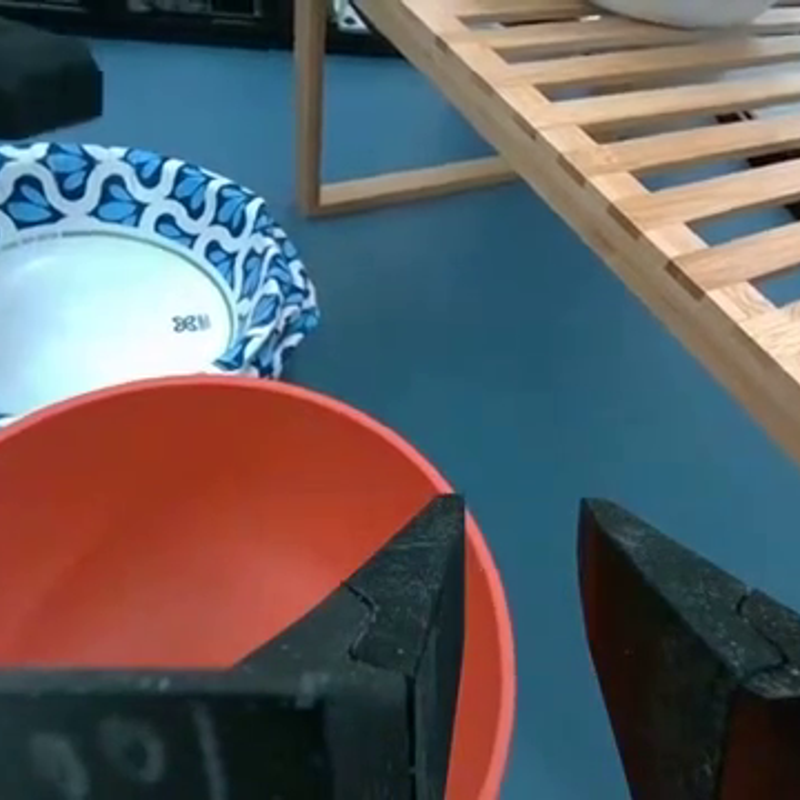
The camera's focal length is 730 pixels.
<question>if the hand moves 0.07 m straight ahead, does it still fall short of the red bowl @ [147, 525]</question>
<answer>Yes.</answer>
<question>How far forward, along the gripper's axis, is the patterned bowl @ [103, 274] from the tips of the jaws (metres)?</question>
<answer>0.256 m or so.</answer>
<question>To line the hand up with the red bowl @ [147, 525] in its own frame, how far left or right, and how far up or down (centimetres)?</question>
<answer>Move 10.7 cm to the left and 6.0 cm down.</answer>
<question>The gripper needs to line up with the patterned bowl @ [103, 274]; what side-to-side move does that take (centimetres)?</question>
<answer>I'd say 18.1 cm to the left.</answer>
